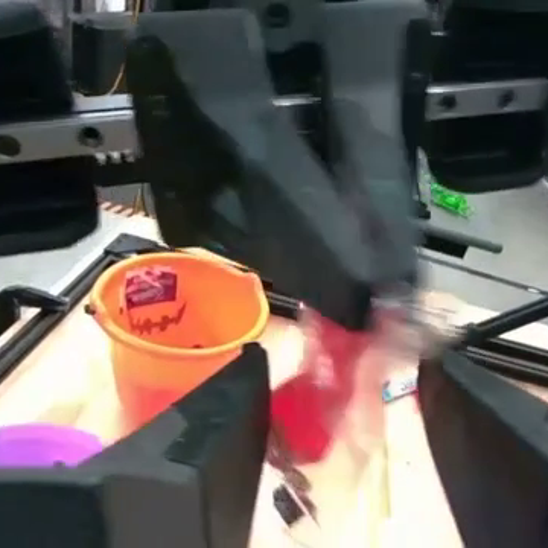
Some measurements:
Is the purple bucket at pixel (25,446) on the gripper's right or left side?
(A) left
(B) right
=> (A) left
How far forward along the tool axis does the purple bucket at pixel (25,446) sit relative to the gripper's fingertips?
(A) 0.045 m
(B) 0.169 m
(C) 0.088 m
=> (B) 0.169 m
